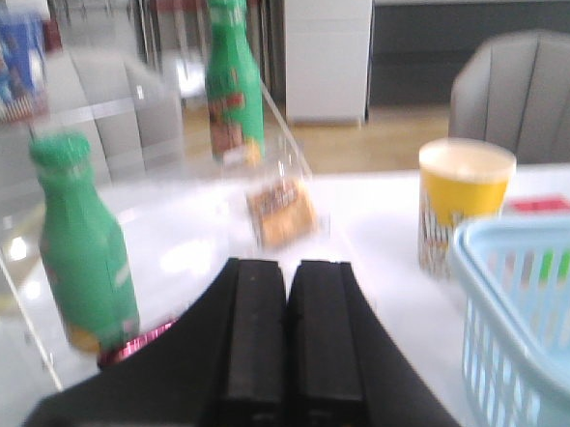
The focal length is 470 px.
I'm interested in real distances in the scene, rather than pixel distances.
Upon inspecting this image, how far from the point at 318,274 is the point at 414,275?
0.621 metres

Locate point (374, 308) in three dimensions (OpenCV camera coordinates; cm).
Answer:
(11.8, 12.5, 63.2)

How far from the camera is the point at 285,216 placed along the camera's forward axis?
0.557m

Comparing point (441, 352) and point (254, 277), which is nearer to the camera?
point (254, 277)

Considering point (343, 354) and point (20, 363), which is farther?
point (20, 363)

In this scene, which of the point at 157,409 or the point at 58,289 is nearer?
the point at 157,409

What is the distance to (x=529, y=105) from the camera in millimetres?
1612

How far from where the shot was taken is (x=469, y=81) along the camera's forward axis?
1.622 meters

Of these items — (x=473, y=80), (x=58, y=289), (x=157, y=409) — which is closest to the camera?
(x=157, y=409)

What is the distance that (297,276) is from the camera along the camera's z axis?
106 mm

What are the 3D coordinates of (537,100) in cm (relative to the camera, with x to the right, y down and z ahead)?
(85.4, -38.1, 158.6)

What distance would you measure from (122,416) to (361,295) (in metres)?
0.053

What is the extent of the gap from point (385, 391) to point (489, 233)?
1.406 feet

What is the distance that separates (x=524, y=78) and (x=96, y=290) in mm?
1647

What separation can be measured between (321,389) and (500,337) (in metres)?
0.312

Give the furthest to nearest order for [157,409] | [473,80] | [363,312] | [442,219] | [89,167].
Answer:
[473,80] > [442,219] > [89,167] > [363,312] > [157,409]

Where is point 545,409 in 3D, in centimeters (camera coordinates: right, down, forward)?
(18.1, 13.6, 33.8)

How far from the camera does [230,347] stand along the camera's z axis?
84 mm

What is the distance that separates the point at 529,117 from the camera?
1.616 m

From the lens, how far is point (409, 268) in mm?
710

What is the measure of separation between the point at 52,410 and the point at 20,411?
0.549 meters

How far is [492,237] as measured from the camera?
18.25 inches

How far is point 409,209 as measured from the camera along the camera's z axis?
857 millimetres
